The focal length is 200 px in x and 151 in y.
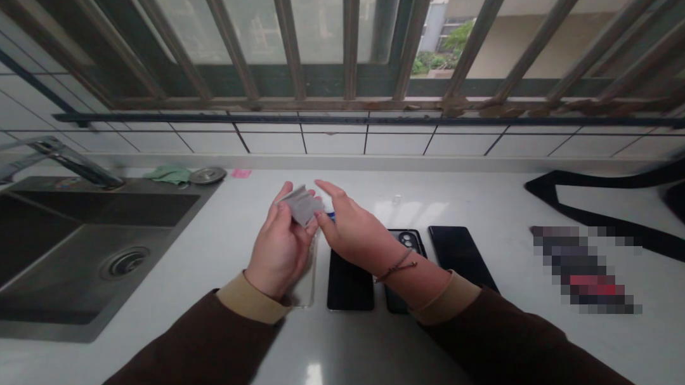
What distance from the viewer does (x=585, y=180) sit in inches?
18.82

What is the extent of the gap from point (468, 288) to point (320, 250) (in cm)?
22.2

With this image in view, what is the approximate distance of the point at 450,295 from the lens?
8.81 inches

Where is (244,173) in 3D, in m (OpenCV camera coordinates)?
(-0.264, -0.070, 0.541)

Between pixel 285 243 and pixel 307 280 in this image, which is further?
pixel 307 280

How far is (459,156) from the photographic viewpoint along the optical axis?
0.508 m

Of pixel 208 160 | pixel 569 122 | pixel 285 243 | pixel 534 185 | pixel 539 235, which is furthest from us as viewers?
pixel 208 160

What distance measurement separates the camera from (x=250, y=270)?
0.248 metres

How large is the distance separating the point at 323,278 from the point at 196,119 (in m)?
0.509

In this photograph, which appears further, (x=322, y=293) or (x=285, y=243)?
(x=322, y=293)

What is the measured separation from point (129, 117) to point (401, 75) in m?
0.595

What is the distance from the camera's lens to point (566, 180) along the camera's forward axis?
1.585ft

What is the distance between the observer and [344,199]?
0.276 metres

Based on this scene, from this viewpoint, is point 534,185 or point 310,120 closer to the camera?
point 310,120

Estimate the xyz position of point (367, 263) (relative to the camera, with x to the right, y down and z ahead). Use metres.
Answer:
(0.031, 0.115, 0.255)

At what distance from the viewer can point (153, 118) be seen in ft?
1.445

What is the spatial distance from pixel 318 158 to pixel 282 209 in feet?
0.942

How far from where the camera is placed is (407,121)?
0.426m

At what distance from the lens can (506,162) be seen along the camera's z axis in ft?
1.662

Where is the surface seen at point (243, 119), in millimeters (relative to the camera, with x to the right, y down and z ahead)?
(-218, -216, 437)

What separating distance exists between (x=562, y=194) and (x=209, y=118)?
782 millimetres

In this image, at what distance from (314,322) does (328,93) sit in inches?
23.43

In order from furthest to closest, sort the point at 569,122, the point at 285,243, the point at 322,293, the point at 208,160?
1. the point at 208,160
2. the point at 569,122
3. the point at 322,293
4. the point at 285,243
